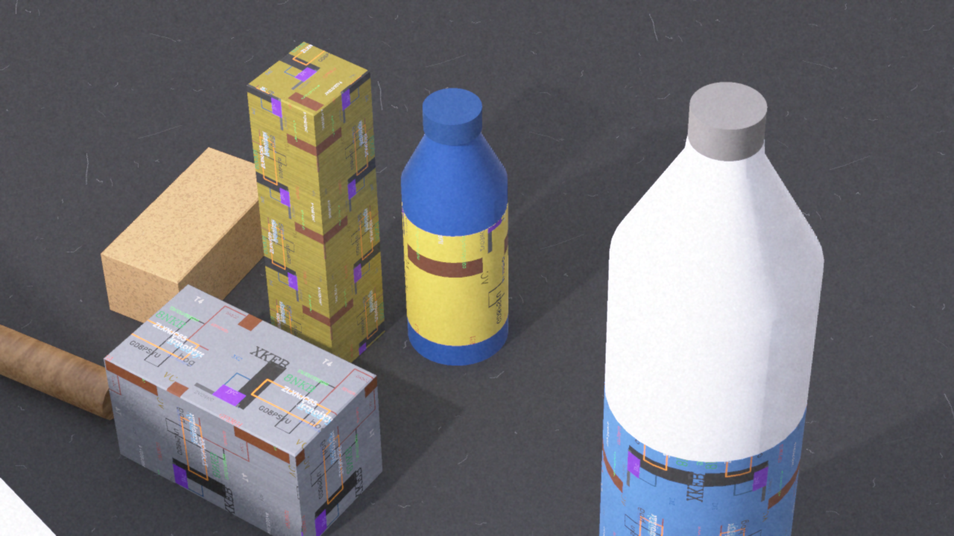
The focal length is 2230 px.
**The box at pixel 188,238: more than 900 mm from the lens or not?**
Yes

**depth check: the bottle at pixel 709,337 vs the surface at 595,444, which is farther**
The surface at 595,444 is the farther one.

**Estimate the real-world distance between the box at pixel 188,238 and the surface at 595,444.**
I get 252 mm.

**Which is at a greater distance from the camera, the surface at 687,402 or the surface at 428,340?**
The surface at 428,340, I'd say.

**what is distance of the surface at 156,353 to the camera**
About 1113 mm from the camera.

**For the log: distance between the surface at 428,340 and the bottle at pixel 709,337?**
It's about 330 mm.

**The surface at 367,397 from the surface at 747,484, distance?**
Roughly 227 mm in a straight line.

